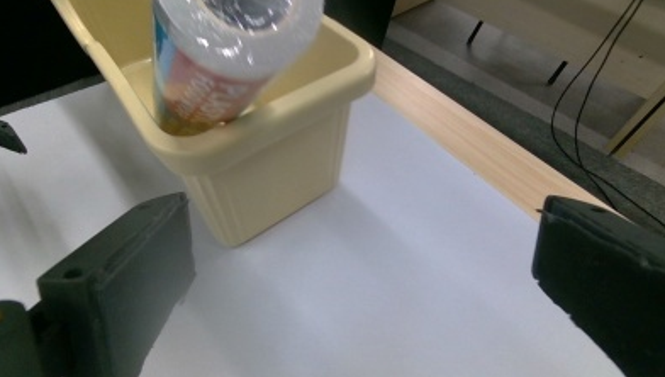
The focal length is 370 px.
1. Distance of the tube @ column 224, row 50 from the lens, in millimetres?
132 mm
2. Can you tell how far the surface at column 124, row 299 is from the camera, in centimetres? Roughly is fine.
6 cm
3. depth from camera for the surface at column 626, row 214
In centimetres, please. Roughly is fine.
125 cm
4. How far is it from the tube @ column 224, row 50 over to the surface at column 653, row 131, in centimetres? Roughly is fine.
192 cm
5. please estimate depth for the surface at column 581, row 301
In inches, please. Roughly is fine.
3 in
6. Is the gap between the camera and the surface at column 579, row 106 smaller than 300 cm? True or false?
true
